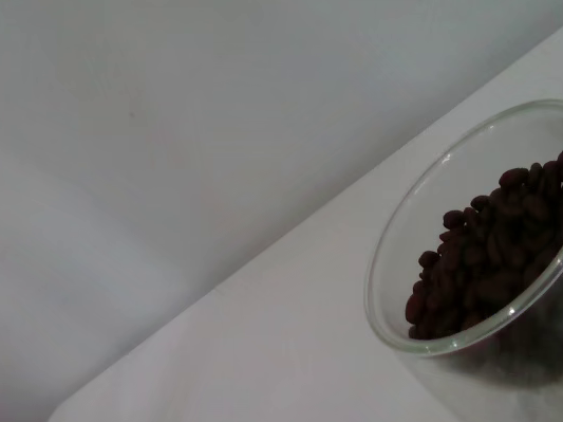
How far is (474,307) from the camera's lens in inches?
7.56

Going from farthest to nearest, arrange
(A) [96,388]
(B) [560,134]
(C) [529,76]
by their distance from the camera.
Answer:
(A) [96,388]
(C) [529,76]
(B) [560,134]

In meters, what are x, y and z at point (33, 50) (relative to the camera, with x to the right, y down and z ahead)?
(-0.180, -0.116, 0.472)

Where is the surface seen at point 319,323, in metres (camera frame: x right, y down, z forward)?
(0.024, 0.071, 0.404)

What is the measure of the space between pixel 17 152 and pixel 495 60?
386 millimetres

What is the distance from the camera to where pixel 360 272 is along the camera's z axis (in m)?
0.399

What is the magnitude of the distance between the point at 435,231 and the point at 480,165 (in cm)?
2.8

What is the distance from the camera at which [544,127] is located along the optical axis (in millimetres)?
200

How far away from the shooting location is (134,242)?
60.7 centimetres

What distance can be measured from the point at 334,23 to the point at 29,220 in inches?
13.69

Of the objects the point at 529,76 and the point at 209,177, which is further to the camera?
the point at 209,177

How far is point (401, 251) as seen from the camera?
228mm

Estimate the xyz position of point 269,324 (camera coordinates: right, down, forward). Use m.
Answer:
(-0.008, 0.082, 0.464)

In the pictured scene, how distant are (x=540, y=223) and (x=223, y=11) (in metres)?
0.298

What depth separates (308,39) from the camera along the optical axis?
43.9 centimetres

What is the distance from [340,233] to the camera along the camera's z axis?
45.4 cm

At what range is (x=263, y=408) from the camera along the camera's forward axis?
0.400 m

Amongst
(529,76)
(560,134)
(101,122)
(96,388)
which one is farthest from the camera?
(96,388)

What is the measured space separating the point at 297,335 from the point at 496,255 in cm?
23.5

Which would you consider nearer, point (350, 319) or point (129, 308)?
point (350, 319)

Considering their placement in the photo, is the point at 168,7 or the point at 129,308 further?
the point at 129,308

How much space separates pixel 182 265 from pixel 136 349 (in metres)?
0.142

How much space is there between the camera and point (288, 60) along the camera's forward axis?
45.2 cm
